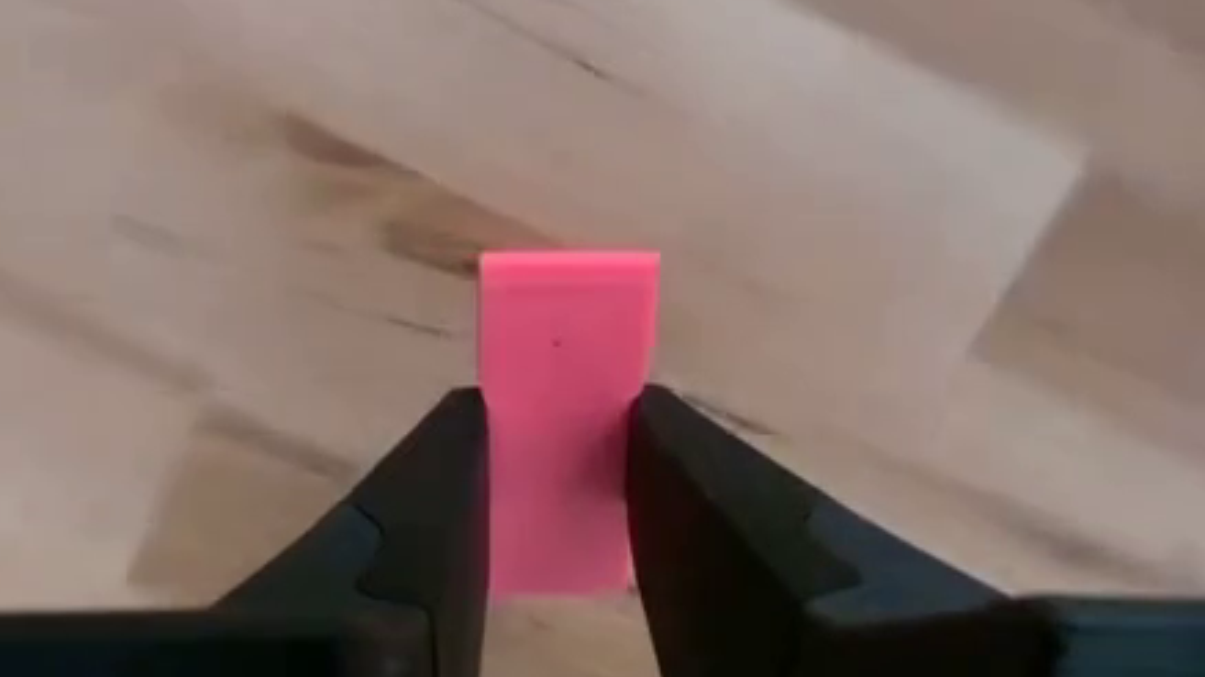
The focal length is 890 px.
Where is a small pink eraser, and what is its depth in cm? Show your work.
Position in the image: (568, 301)
Endpoints: (569, 251), (569, 593)
Size in the image = 593 − 251 = 342 px
Real size ≈ 4.1 cm
Distance from the camera = focal length × real size ÷ size in the image = 890 × 4.1 ÷ 342 = 10.7 cm
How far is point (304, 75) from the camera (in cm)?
13.0
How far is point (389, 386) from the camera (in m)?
0.141
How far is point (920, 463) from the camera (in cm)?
13.7
